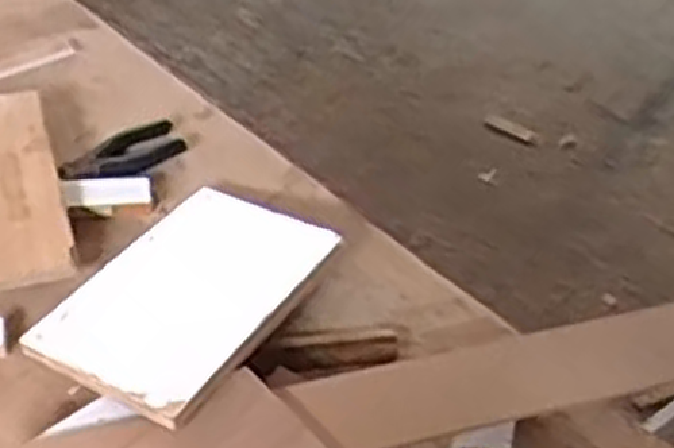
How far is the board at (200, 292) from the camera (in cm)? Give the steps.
Endpoints: (18, 341), (342, 238)
Physical size ≈ 28.9 cm
Size in the image = √((342 − 18)² + (341 − 238)²) = 340 px
Focal length ≈ 1080 px
Distance = focal length × physical size / size in the image = 1080 × 28.9 / 340 = 91.8 cm
